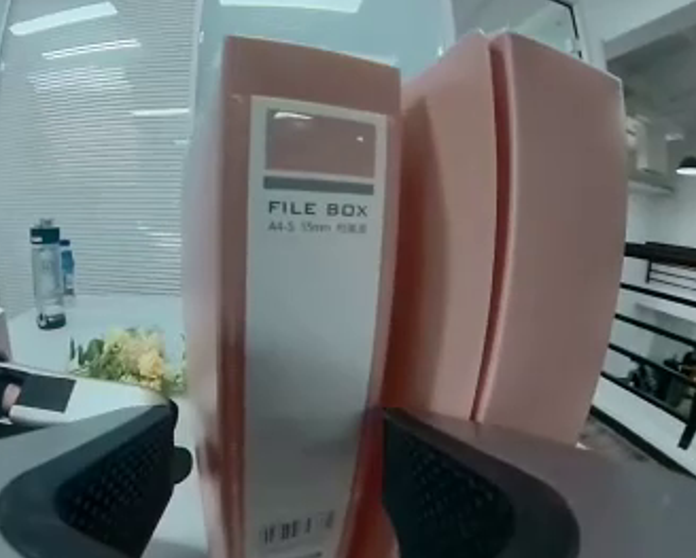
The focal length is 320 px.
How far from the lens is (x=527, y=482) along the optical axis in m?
0.055

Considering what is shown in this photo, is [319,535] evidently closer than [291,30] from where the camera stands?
Yes

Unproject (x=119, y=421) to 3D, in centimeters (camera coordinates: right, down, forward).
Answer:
(-5.4, 3.7, 6.4)

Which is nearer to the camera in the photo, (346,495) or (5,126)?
(346,495)

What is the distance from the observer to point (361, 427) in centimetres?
9.5

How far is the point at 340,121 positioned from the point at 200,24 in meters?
1.510

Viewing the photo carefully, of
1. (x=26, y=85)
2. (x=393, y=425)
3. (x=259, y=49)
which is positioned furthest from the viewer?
(x=26, y=85)

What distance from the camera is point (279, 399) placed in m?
0.081

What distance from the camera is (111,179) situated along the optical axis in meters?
1.055

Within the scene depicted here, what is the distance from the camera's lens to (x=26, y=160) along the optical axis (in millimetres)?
925

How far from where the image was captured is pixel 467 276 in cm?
10.2

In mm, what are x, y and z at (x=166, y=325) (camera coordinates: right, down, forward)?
(-426, 120, 680)

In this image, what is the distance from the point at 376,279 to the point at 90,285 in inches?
59.94

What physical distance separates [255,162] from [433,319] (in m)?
0.069

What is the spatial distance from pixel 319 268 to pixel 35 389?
14.2 cm

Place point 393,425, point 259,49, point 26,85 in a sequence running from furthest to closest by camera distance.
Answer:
point 26,85
point 393,425
point 259,49

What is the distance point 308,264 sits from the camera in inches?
3.10

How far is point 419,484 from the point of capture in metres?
0.076

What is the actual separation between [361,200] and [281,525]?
0.103m

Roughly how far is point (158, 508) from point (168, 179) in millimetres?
1327

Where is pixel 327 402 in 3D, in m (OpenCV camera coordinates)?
(-0.005, 0.034, 0.088)

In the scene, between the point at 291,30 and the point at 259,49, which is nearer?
the point at 259,49

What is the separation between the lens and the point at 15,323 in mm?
513
